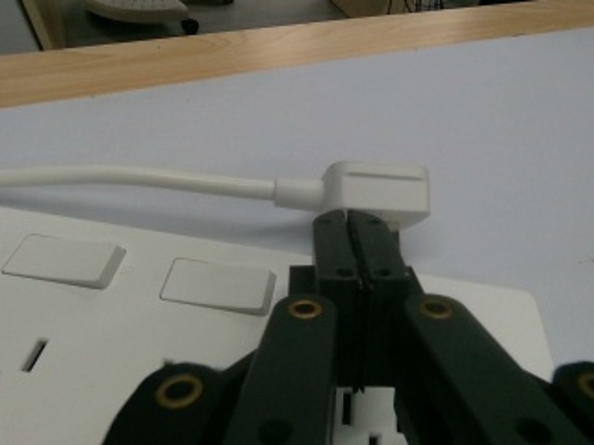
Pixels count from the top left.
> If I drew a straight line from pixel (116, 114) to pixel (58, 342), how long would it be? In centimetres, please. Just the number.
13.3
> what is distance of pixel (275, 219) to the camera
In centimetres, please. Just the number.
16.4
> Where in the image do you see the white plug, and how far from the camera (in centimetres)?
(375, 186), 13.1 cm
